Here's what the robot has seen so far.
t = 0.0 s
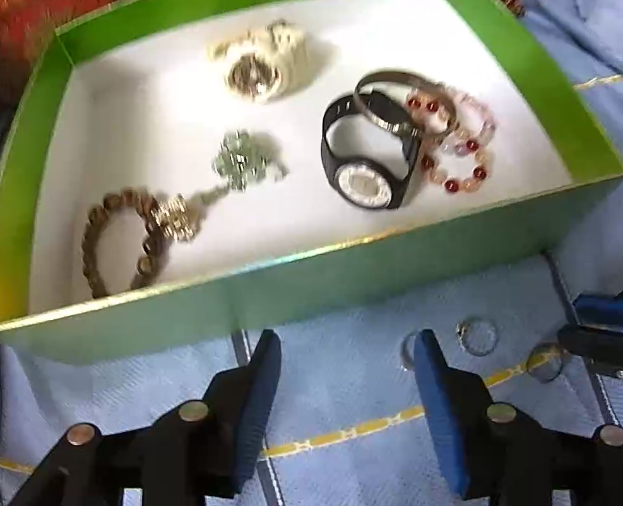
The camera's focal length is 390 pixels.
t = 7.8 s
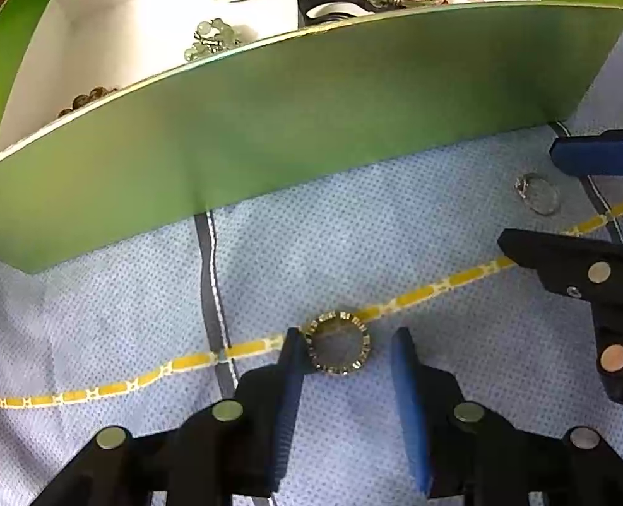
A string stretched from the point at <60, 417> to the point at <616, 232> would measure 25 centimetres.
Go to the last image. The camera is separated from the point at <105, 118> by 9 centimetres.
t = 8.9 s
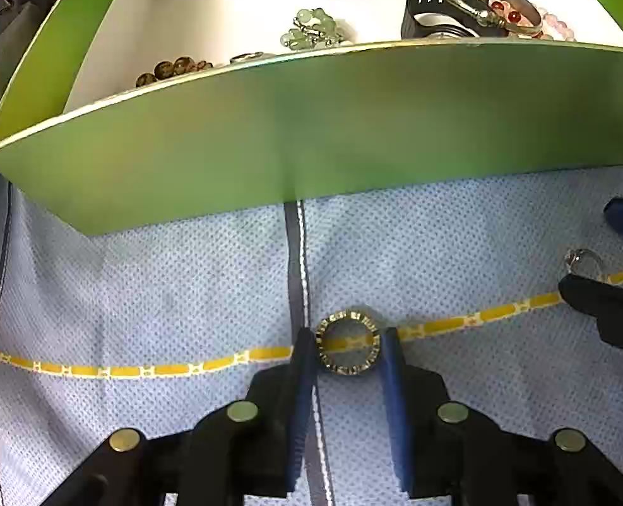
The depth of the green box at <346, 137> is 11 centimetres.
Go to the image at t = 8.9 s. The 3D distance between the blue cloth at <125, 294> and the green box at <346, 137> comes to 11 centimetres.
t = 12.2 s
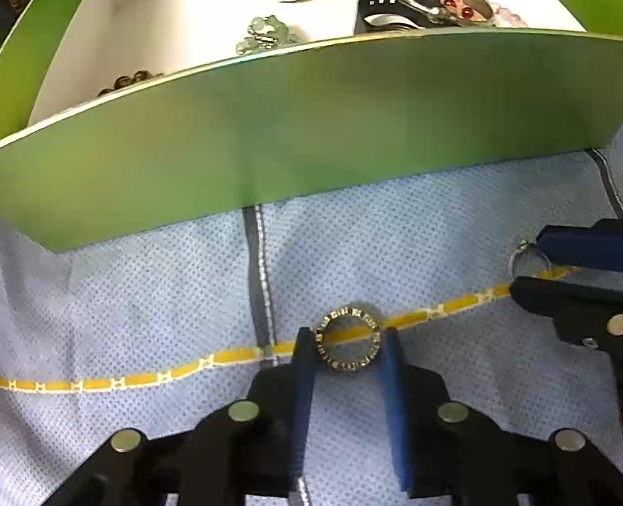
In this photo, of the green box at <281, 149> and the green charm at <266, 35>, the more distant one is the green charm.
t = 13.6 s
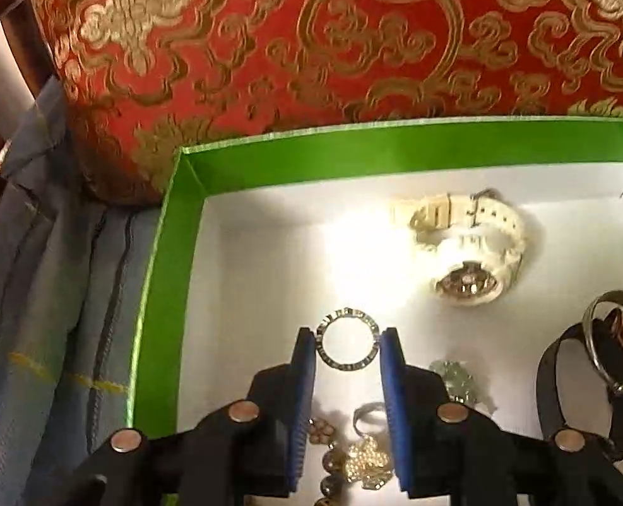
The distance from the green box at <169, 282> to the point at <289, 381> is 8 centimetres.
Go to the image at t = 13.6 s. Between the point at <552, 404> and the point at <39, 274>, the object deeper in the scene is the point at <39, 274>.
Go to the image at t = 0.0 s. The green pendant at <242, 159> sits 20 centimetres from the camera.
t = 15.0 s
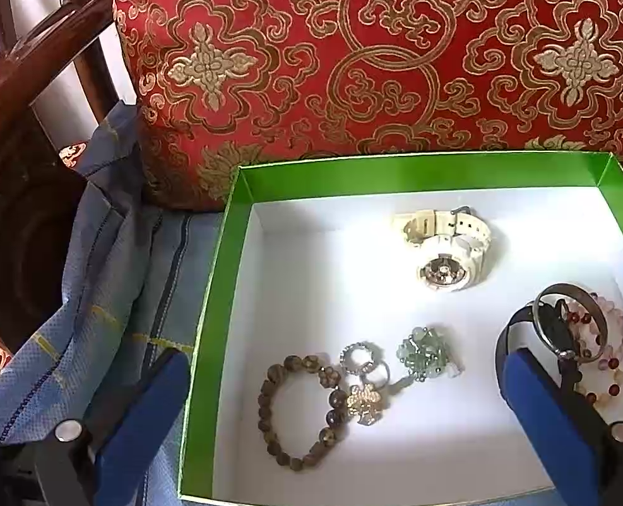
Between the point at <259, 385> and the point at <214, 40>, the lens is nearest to the point at <214, 40>.
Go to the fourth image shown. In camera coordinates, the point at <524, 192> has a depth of 14 centimetres.
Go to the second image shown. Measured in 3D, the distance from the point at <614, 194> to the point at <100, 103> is 19 centimetres.
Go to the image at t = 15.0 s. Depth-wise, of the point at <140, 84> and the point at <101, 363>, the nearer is the point at <101, 363>.
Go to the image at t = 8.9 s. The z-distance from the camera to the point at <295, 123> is 11 centimetres.
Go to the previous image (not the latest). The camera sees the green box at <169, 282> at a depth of 15 centimetres.
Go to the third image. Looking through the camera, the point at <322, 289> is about 14 centimetres away.
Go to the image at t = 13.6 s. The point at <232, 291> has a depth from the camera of 21 centimetres.
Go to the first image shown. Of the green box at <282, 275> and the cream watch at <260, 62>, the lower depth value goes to the green box.
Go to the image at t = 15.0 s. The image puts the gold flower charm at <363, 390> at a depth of 21 centimetres.
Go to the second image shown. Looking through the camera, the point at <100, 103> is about 8 centimetres away.
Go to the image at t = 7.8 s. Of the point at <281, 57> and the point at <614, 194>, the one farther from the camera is the point at <614, 194>.
